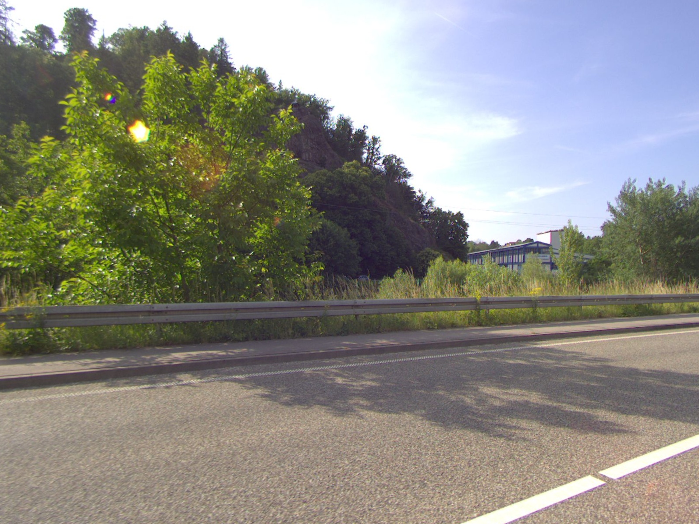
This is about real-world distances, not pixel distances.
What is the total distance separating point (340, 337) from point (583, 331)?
5950mm

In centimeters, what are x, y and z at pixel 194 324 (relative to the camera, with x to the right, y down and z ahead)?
(-275, 106, 758)

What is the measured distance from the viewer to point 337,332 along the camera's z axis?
8.32 m

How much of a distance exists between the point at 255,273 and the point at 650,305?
1367cm

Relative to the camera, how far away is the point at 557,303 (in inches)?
507

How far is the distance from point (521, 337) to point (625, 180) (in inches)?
1912

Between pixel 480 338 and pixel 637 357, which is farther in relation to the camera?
pixel 480 338

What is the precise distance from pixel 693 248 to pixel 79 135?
5776 cm

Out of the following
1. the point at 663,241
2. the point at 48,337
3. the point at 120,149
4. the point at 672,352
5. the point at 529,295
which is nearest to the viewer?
the point at 48,337

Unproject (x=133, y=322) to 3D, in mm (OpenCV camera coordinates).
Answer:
(-3590, 968, 7071)

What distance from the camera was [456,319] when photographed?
10.7 metres

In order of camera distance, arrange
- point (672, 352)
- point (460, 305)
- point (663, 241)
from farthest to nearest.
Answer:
point (663, 241), point (460, 305), point (672, 352)

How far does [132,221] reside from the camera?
706 centimetres

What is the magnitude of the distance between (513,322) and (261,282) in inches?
242

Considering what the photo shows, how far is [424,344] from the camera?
776 centimetres

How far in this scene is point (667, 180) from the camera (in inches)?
2032

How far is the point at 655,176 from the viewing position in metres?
50.9

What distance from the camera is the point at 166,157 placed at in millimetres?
8415

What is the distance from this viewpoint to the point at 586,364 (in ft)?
21.5

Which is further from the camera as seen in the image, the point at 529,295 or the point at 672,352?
the point at 529,295

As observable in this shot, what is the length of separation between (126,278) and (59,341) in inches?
65.1

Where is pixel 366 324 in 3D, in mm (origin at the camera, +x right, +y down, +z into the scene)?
(358, 1291, 9239)

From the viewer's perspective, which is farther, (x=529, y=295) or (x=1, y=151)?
(x=1, y=151)
